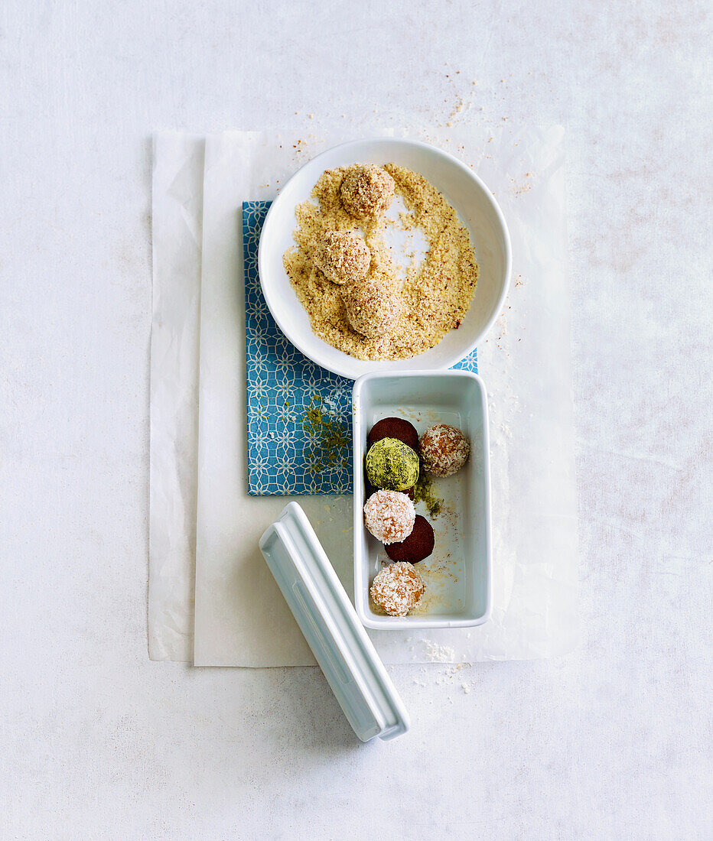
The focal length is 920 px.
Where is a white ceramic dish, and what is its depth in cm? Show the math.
Location: (459, 495)
Edge pixels: (424, 371), (441, 625)
Apparent size = √((441 − 424)² + (625 − 371)²) = 255 px
Actual size ≈ 15.1 cm
Distance = focal length × actual size ÷ apparent size = 920 × 15.1 ÷ 255 = 54.5 cm
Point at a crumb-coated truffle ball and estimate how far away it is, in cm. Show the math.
Location: (373, 308)
Edge pixels: (353, 286), (393, 329)
Apparent size = √((393 − 353)² + (329 − 286)²) = 59 px
Actual size ≈ 3.4 cm
Distance = focal length × actual size ÷ apparent size = 920 × 3.4 ÷ 59 = 53.0 cm
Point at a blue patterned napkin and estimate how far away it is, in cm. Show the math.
Location: (291, 397)
Edge pixels: (242, 206), (316, 491)
Apparent size = √((316 − 242)² + (491 − 206)²) = 294 px
Actual size ≈ 18.0 cm
Distance = focal length × actual size ÷ apparent size = 920 × 18.0 ÷ 294 = 56.3 cm
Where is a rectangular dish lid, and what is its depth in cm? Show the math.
Location: (332, 627)
Edge pixels: (278, 521), (389, 738)
Apparent size = √((389 − 278)² + (738 − 521)²) = 244 px
Actual size ≈ 13.3 cm
Distance = focal length × actual size ÷ apparent size = 920 × 13.3 ÷ 244 = 50.1 cm
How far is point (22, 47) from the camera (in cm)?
59.5
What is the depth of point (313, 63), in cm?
58.9
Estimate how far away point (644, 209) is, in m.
0.593
